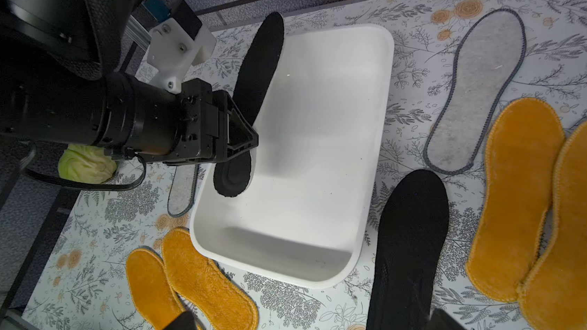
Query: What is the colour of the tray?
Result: White.
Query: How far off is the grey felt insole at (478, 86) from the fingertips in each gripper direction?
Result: Right by 23.5 centimetres; up by 6.2 centimetres; forward by 29.3 centimetres.
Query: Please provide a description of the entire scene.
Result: A white rectangular tray rests on a pale surface decorated with a floral pattern, and a black robotic gripper reaches in from the left towards a black insole at the tray's edge. Another black insole, grey insoles and fuzzy orange-yellow insoles lie around the tray. A round, pale green object resembling a cabbage is partly visible at the left.
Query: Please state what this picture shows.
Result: The picture shows a black robotic gripper at a black insole over a white tray, with other insoles lying around it on a floral-patterned surface.
